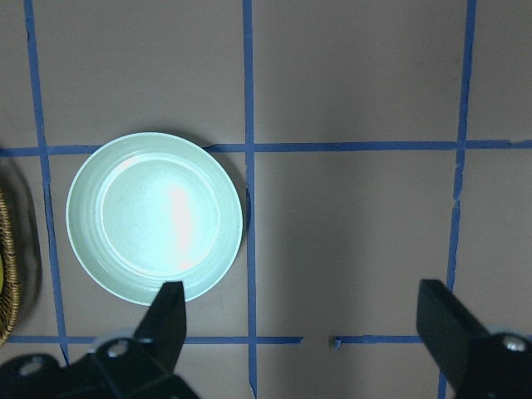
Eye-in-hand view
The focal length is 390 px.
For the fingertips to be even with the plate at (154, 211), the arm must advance 28.5 centimeters.
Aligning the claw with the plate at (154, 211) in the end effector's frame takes 15.5 centimeters left and 3.7 centimeters down.
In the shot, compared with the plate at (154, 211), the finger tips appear lower.
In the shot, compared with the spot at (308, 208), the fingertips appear lower.
